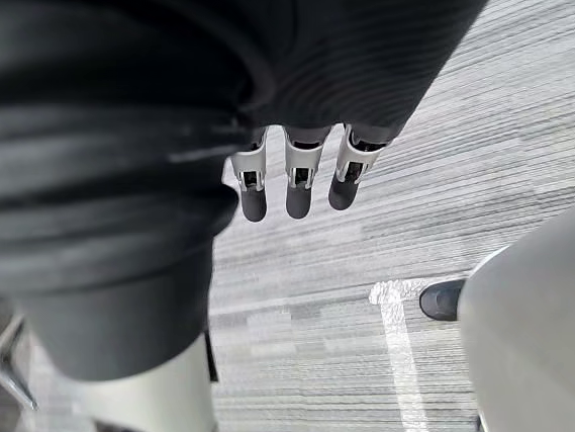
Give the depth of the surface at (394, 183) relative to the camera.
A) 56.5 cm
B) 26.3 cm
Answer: A
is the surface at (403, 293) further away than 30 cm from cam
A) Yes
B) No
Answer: A
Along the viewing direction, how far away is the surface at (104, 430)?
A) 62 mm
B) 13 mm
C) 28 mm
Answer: A
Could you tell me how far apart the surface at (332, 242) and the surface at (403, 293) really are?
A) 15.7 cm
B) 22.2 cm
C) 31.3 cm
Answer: A
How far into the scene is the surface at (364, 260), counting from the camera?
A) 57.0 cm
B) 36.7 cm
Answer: A
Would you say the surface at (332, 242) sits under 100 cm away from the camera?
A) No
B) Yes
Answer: B
